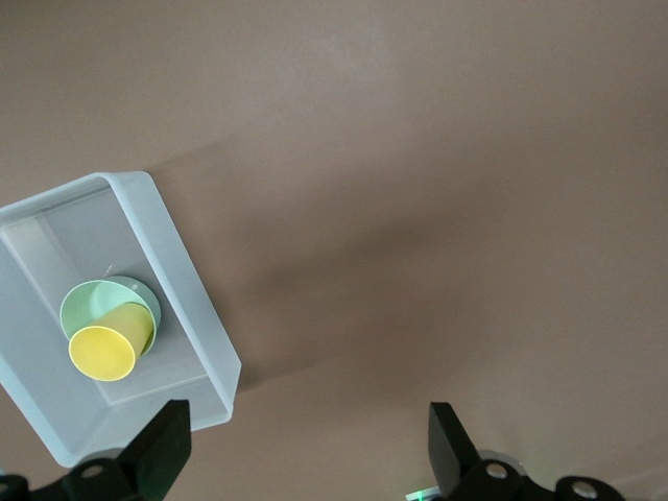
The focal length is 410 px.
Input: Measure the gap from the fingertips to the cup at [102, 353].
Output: About 16.2in straight-line.
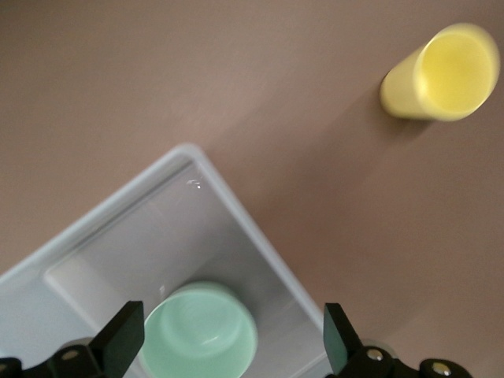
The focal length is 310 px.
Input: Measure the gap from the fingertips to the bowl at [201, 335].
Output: About 9.1in straight-line.
